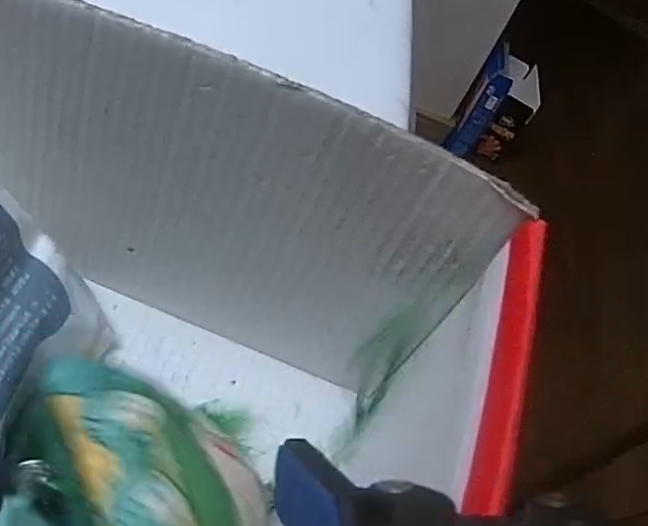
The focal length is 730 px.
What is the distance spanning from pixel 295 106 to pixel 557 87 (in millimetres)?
1846

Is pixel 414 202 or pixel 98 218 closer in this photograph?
pixel 414 202

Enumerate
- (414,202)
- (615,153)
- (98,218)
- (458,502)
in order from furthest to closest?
(615,153), (98,218), (414,202), (458,502)

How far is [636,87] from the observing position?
204.2cm

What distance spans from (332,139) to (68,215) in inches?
3.69

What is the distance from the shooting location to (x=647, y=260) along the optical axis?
1603 mm

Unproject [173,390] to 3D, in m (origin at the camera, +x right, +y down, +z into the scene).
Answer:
(-0.048, 0.041, 0.234)

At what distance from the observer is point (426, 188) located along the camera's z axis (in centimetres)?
18.1

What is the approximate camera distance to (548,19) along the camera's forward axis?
2.060m

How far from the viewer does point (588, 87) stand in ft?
6.304

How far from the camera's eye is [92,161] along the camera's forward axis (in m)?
0.202

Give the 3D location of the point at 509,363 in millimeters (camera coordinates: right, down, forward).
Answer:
(40, 21, 153)

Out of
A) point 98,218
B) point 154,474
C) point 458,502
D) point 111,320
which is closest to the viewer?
point 458,502

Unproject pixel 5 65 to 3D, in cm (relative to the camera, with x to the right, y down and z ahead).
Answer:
(-8.4, -5.5, 18.1)

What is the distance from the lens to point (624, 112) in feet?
6.327

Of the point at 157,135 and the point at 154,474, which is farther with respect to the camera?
the point at 157,135

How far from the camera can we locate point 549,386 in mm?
1291

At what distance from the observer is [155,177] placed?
7.91 inches

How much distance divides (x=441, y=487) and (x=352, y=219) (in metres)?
0.075

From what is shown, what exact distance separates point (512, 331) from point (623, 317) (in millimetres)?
1439

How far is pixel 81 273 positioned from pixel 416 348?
0.115 metres

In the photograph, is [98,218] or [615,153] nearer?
[98,218]

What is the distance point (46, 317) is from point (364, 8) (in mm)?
274
